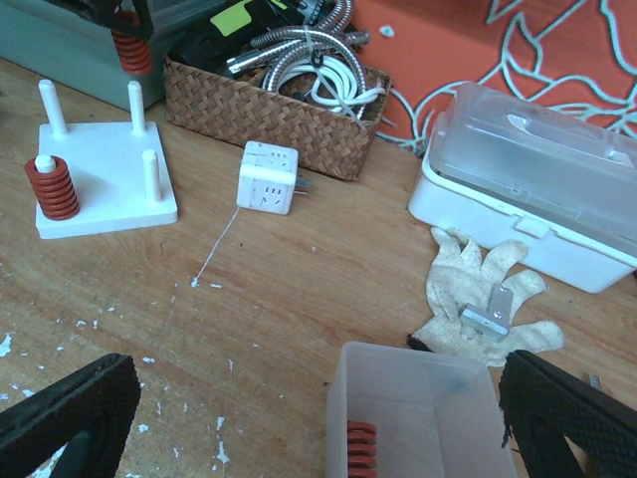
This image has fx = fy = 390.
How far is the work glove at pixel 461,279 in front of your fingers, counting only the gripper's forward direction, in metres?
0.286 m.

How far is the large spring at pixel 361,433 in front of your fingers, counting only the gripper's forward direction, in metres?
0.105 m.

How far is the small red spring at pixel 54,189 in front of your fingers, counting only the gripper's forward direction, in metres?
0.226 m.

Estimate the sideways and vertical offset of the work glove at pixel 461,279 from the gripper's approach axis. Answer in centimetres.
Right: 15.3 cm; down: 15.7 cm.

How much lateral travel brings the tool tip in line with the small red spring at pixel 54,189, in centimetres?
Left: 22.2 cm.

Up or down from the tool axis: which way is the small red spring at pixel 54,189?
Down.

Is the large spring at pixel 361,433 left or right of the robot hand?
Right.

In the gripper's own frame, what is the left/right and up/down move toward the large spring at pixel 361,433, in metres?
Right: 0.029 m; down: 0.167 m.

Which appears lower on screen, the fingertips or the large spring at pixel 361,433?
The large spring at pixel 361,433.

